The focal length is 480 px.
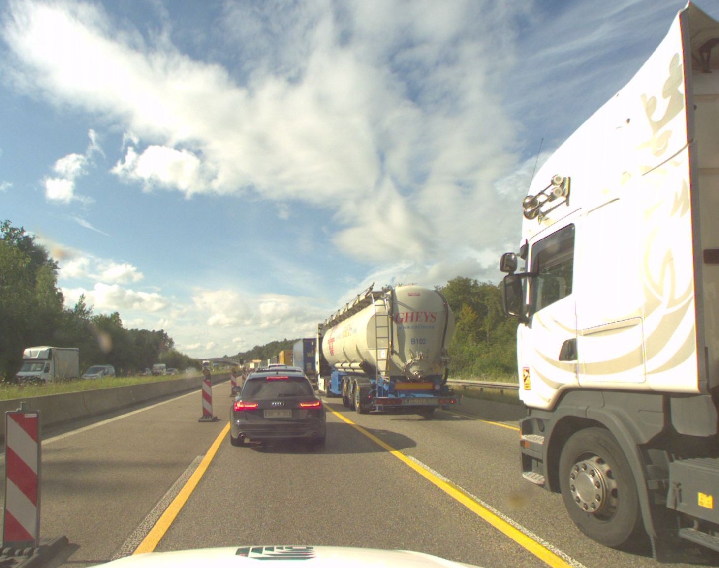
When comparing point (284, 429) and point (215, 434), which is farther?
point (215, 434)

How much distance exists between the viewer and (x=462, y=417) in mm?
14114

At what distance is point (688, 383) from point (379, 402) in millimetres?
10134

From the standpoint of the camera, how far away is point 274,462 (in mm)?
7157

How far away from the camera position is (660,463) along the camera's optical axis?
3722 mm

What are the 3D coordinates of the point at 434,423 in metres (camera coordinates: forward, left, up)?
(12.61, -1.87, -3.61)

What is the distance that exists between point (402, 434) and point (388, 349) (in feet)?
11.2

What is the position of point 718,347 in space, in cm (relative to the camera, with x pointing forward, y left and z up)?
(370, -234, -46)

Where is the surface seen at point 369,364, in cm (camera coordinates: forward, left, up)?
(1474, -22, -244)

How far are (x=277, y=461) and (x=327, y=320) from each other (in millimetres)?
16317

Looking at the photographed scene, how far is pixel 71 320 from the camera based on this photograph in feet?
191

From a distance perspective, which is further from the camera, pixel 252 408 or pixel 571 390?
pixel 252 408

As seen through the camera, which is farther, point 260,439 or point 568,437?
point 260,439

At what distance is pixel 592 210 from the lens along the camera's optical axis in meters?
4.66

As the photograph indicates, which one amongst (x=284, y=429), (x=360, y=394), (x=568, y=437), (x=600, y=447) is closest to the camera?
(x=600, y=447)

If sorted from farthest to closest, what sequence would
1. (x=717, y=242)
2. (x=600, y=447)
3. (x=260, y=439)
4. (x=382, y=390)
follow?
(x=382, y=390), (x=260, y=439), (x=600, y=447), (x=717, y=242)

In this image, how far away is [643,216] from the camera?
159 inches

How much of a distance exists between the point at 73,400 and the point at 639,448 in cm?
1444

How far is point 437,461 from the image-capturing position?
7.56 m

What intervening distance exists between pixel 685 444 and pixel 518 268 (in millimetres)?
2101

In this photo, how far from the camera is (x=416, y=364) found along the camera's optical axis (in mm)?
13195

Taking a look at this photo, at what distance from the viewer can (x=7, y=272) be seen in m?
44.1

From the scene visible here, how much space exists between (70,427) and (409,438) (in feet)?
28.4
